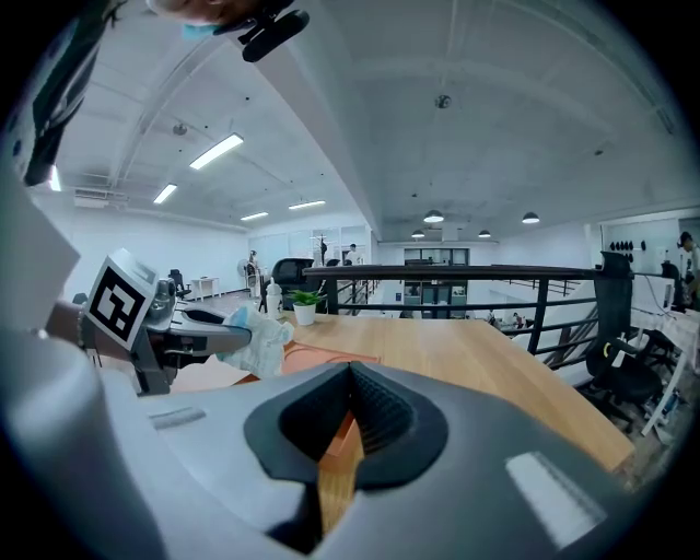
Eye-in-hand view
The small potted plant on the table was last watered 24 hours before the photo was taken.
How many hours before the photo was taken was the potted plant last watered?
The potted plant was last watered 24 hours before the photo was taken.
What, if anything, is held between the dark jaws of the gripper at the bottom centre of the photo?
The dark jaws do not appear to be holding anything.
Need depth of the dark railing at (x=493, y=273) from the camera.
0.78 metres
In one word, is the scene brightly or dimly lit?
Brightly
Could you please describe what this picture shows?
The picture is a wide-angle view from a gripper above a wooden table in a bright, white-walled indoor workspace, with a second device marked with a black-and-white square pattern, a potted plant, a dark railing and office chairs in view.
